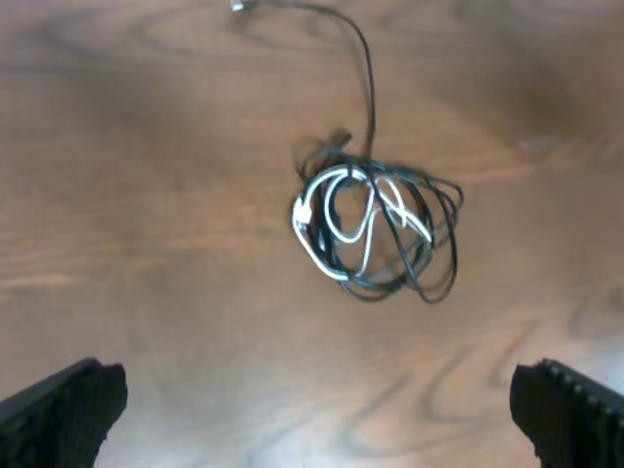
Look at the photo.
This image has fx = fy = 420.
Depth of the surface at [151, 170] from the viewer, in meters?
The depth is 0.424 m.

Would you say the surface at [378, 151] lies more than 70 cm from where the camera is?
no

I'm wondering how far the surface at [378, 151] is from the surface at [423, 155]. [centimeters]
I'd say 6.2 cm.

